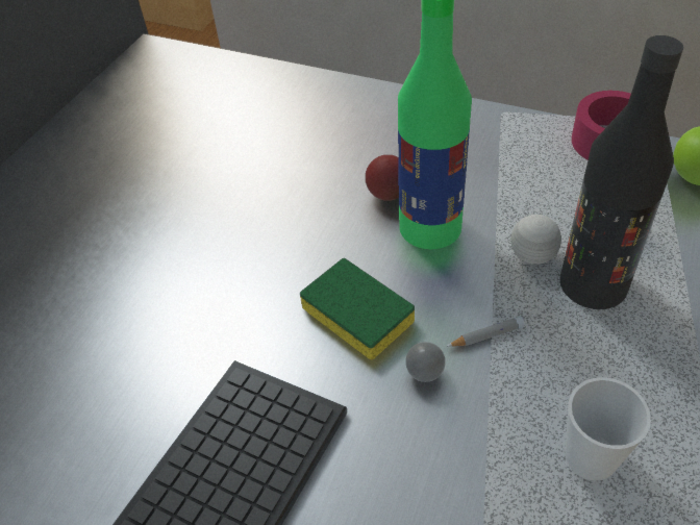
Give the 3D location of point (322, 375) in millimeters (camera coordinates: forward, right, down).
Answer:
(740, -28, 115)

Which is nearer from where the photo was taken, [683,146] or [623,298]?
[623,298]

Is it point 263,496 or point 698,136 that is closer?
point 263,496

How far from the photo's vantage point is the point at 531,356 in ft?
2.423

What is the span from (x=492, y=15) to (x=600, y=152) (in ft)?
2.040

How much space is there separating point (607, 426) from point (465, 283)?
0.747ft

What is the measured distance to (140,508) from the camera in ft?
2.103

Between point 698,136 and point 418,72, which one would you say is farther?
point 698,136

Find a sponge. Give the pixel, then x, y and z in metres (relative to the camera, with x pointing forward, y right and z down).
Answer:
(357, 307), at (0.762, 0.008, 0.048)

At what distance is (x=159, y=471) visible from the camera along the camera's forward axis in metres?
0.667

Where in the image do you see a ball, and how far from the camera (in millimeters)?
[425, 361], 700 millimeters

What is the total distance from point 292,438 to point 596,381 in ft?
0.923

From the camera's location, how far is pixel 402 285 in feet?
2.668

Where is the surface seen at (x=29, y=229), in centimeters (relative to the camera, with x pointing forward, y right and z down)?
(90.9, -39.0, -4.0)

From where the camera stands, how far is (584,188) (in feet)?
2.258

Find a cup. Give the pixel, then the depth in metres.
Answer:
(605, 423), 0.655 metres

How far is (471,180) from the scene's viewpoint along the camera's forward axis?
3.031 ft

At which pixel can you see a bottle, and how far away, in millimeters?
[623,186], 644 millimeters

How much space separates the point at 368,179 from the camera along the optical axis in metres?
0.881

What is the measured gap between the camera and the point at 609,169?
2.109ft

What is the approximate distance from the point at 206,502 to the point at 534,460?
11.76 inches
